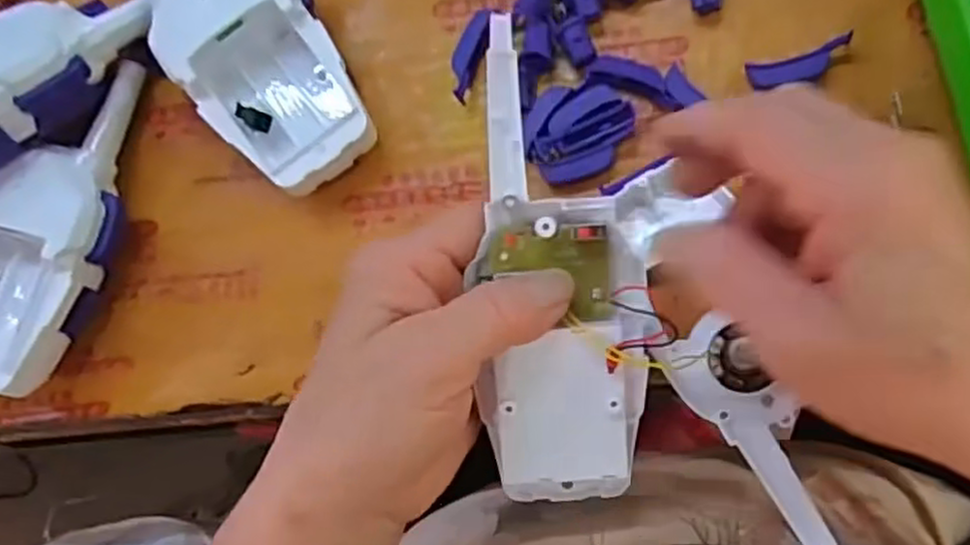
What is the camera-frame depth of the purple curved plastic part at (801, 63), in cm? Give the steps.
Edges: (745, 76), (851, 43)
True size parallel to the image plane ~ 4.6 cm
Size in pixels = sqrt((851 - 745)**2 + (76 - 43)**2) = 111 px
Focal length ~ 750 px
Distance = focal length * true size / size in pixels = 750 * 4.6 / 111 = 31.1 cm
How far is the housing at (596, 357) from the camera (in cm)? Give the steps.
Edges: (507, 15), (556, 501)
True size parallel to the image plane ~ 17.4 cm
Size in pixels = sqrt((556 - 507)**2 + (501 - 15)**2) = 488 px
Distance = focal length * true size / size in pixels = 750 * 17.4 / 488 = 26.7 cm
